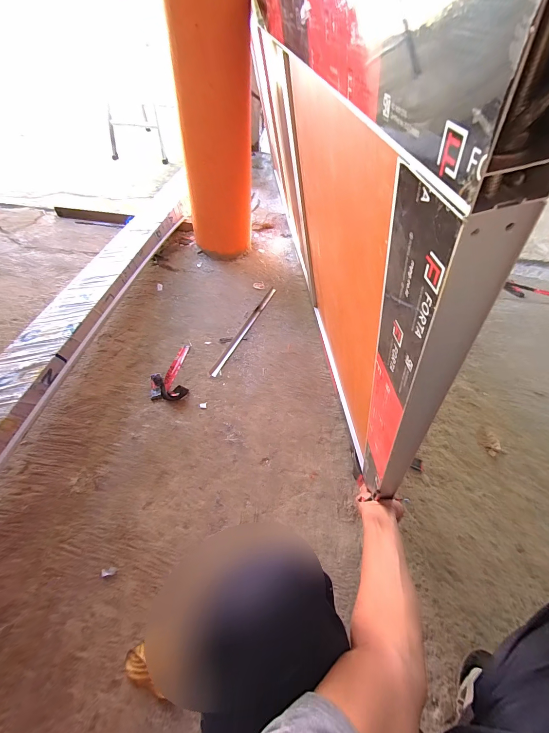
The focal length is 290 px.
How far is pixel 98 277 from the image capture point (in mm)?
964

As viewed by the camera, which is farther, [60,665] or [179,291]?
[179,291]

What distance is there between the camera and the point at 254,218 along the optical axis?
156.3cm

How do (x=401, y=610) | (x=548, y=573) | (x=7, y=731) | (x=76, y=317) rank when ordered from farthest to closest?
(x=76, y=317), (x=548, y=573), (x=7, y=731), (x=401, y=610)

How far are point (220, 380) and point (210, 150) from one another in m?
0.823

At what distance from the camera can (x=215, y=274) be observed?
128.4 centimetres

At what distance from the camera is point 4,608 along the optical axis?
54.4 centimetres

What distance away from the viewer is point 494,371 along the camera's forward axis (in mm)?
1094

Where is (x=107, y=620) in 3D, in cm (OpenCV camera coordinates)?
(-31.3, 47.6, 54.2)

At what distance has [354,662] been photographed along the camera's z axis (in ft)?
0.967

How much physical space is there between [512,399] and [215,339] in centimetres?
102.3

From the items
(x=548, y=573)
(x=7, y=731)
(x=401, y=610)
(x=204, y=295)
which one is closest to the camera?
(x=401, y=610)

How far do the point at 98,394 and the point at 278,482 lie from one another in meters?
0.573

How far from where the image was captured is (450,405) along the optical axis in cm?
94.3

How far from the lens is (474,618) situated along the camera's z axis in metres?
0.586

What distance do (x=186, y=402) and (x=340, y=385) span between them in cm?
45.6

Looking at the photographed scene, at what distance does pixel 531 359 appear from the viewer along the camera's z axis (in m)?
1.102

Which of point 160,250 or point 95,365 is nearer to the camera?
point 95,365

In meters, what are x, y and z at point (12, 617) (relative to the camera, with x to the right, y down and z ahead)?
(-0.489, 0.468, 0.541)

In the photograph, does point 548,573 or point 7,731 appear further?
point 548,573

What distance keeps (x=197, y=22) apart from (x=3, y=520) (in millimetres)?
1352

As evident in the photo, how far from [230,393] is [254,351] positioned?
19.1cm

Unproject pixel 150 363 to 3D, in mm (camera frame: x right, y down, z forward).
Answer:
(-405, -10, 945)
